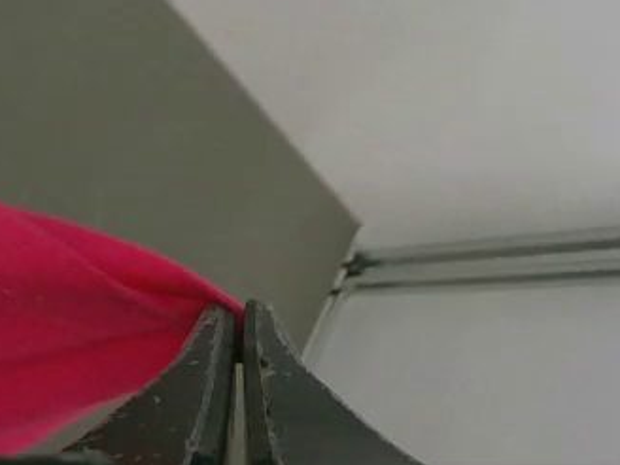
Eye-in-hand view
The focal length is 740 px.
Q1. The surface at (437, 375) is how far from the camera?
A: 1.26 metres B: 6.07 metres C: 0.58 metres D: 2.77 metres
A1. C

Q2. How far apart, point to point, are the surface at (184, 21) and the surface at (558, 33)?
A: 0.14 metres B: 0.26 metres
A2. B

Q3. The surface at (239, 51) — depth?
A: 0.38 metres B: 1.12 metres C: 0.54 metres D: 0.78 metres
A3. C

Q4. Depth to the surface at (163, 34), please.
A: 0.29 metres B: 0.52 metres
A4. B

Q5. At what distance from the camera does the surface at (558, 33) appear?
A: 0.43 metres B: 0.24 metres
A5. A

